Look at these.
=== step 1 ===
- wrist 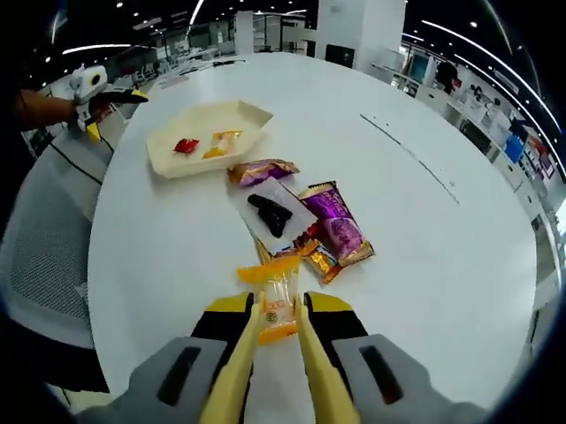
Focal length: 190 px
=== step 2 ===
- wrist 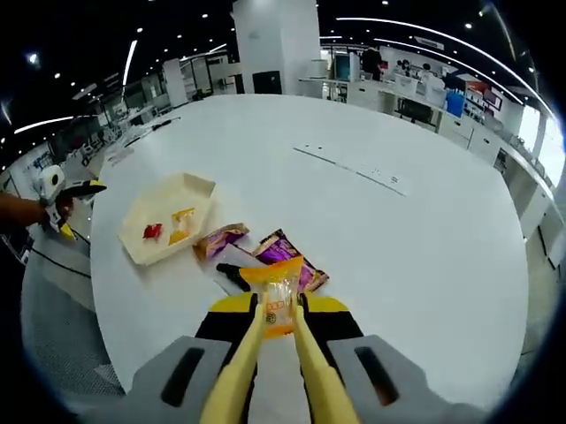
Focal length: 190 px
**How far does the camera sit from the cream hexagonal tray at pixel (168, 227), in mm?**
294mm

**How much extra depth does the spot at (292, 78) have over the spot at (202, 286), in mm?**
2120mm

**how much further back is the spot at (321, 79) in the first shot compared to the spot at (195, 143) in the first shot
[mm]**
315mm

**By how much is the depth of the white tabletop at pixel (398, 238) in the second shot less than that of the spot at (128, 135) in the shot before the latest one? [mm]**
101mm

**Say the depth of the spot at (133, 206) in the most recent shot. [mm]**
307mm

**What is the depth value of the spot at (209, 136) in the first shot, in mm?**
288mm

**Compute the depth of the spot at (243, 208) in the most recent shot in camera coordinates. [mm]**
317mm

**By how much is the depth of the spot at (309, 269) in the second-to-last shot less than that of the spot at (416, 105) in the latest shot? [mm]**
1769mm

